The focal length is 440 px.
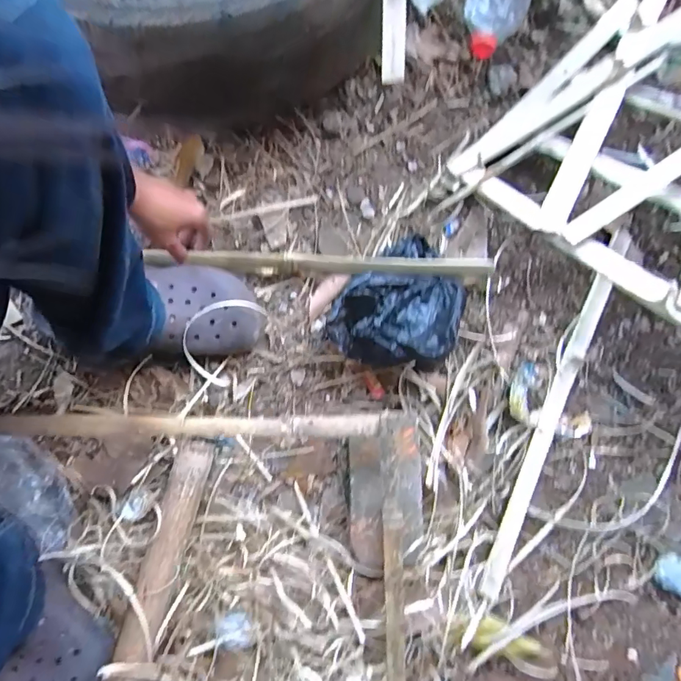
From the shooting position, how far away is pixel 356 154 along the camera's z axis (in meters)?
0.653

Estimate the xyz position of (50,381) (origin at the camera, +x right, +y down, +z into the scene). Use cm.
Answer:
(-38.6, 5.5, 58.9)

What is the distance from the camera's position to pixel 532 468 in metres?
0.560

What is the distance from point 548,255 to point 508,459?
11.91 inches

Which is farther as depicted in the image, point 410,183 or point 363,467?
point 410,183

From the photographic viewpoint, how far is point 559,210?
56.4 cm

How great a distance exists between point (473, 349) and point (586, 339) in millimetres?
149

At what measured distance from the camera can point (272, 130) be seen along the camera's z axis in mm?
643

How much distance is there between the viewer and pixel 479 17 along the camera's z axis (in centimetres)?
65.2

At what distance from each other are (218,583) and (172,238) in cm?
41.6

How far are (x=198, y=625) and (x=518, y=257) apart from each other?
0.636 meters

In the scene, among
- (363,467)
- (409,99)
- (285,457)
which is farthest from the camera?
(409,99)

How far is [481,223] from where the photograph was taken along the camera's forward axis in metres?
0.626

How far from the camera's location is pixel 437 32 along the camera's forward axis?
26.86 inches

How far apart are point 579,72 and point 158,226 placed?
2.092 feet

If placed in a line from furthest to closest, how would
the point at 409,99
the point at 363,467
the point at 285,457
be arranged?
1. the point at 409,99
2. the point at 285,457
3. the point at 363,467

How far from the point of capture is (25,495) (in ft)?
1.684

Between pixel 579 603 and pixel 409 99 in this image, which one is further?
pixel 409 99

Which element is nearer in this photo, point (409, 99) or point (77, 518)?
point (77, 518)

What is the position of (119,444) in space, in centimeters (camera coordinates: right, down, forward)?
(-27.4, 12.9, 54.6)

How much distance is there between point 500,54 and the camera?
67.9 cm

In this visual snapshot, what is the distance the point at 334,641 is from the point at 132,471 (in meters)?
0.311

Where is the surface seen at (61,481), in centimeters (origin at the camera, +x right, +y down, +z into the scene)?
(-35.2, 17.7, 55.7)
